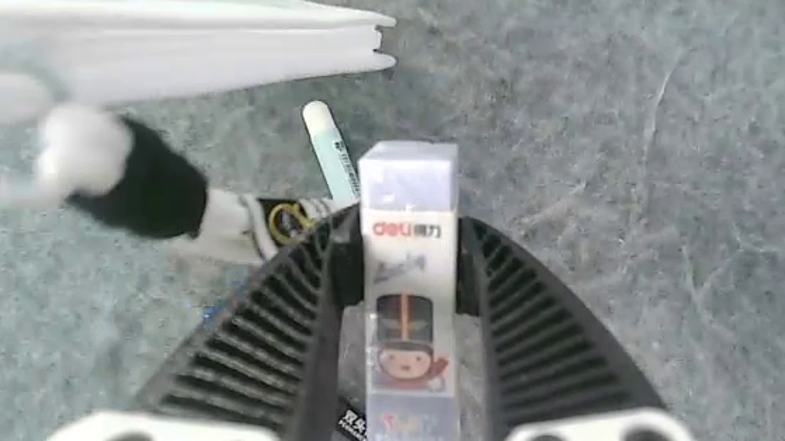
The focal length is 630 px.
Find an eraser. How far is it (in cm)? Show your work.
Position in the image: (407, 177)
Opposite edges: (365, 302), (456, 302)
Span in pixels = 456 − 365 = 91 px
Real span ≈ 1.7 cm
Distance from the camera = focal length × real span ÷ span in pixels = 630 × 1.7 ÷ 91 = 11.8 cm
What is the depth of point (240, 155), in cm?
28.1
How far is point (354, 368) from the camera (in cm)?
25.5
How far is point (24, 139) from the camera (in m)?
0.292
